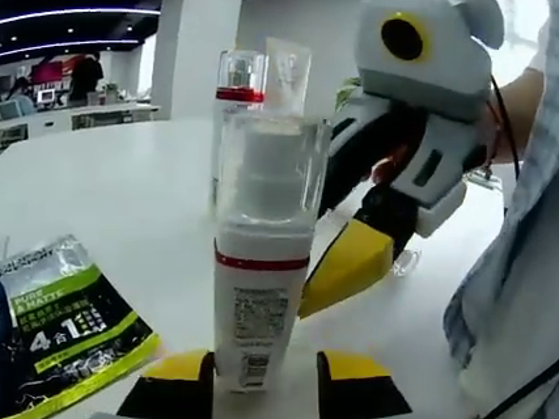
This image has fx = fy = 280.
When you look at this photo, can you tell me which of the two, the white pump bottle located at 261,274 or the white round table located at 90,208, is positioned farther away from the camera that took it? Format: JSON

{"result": "white round table"}

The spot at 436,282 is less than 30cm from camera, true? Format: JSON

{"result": true}

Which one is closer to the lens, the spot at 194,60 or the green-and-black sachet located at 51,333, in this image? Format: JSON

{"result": "green-and-black sachet located at 51,333"}

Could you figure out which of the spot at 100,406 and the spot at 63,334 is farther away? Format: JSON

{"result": "spot at 63,334"}

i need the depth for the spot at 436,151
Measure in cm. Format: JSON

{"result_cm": 12.2}

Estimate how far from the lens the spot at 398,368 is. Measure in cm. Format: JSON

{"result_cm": 13.5}

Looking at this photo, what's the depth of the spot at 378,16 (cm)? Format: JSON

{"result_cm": 10.9}

